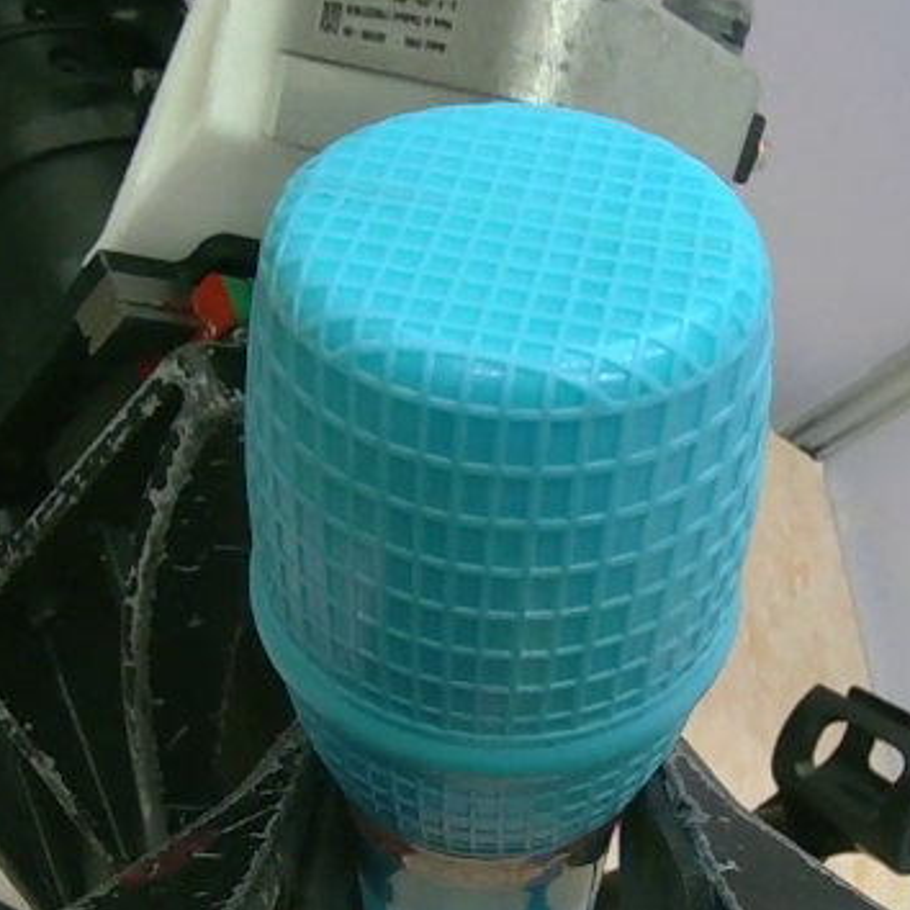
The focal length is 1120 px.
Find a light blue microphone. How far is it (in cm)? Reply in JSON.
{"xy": [510, 314], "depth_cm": 7.1}
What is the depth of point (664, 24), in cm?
11.1
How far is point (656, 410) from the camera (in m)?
0.071
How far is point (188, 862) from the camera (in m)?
0.094
